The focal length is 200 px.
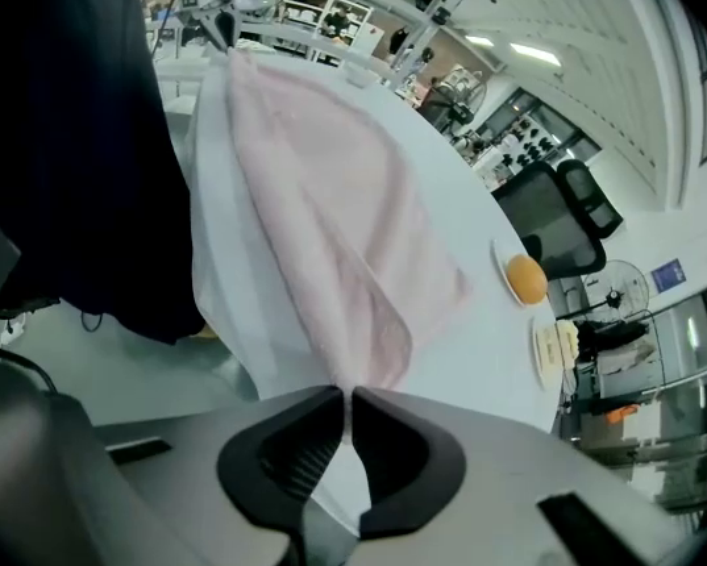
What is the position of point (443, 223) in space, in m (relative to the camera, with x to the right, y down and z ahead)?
(0.138, -0.092, 0.285)

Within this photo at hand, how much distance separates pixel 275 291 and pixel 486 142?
5591 mm

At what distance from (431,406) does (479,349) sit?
0.628 ft

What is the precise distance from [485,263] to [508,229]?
27.5 centimetres

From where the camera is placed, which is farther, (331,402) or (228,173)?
(228,173)

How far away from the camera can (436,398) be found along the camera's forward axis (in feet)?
0.547

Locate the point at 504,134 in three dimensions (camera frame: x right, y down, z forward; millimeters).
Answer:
(3371, -3269, 3178)

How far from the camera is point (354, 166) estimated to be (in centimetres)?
22.1

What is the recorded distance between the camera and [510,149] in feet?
10.540

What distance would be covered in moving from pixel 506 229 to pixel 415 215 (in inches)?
14.69

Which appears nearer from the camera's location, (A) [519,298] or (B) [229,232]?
(B) [229,232]

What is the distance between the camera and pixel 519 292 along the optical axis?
11.64 inches

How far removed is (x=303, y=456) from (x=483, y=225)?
0.464 m

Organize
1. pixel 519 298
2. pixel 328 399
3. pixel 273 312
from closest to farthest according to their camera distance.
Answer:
pixel 328 399
pixel 273 312
pixel 519 298

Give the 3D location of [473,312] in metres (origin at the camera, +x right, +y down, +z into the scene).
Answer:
(0.157, 0.038, 0.238)

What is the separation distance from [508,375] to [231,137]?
0.485 meters

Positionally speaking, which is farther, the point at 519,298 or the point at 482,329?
the point at 519,298

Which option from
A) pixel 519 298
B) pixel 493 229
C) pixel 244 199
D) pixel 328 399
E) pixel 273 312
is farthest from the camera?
pixel 493 229

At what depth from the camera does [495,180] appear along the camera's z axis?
11.521 ft

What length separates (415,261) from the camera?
0.714 feet

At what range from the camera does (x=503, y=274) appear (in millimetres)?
306

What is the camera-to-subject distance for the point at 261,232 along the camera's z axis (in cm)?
15.7

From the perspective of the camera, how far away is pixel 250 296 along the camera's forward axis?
0.135 m
